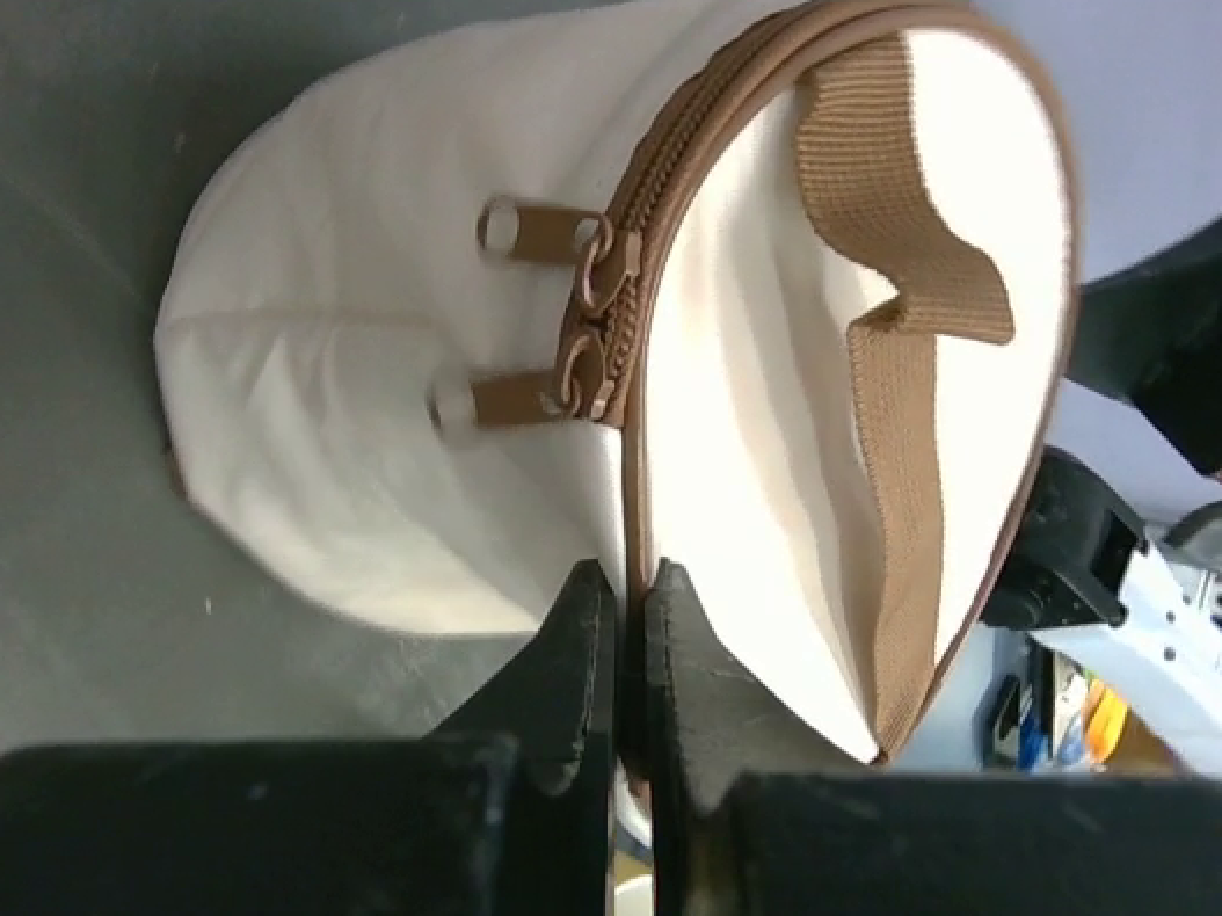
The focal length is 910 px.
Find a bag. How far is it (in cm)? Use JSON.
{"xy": [819, 281], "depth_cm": 17.8}
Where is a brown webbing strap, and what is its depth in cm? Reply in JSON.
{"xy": [861, 182], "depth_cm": 16.6}
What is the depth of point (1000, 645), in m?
0.901
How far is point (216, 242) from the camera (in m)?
0.203
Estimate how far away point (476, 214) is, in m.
0.149
